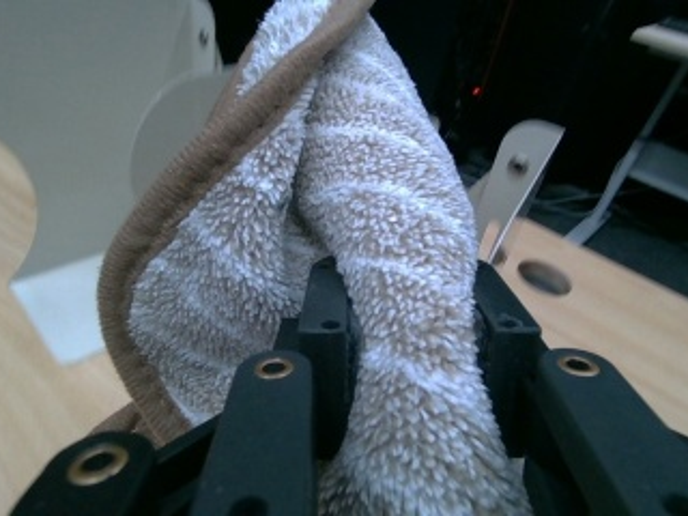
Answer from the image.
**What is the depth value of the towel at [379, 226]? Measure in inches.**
About 3.3 in.

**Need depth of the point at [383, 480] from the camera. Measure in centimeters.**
About 6.8 cm.

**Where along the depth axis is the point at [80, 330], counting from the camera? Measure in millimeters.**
About 288 mm.

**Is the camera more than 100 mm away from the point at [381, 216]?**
No.

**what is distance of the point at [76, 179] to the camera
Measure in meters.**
About 0.298 m.

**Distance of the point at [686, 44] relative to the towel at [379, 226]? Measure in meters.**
About 1.688 m.

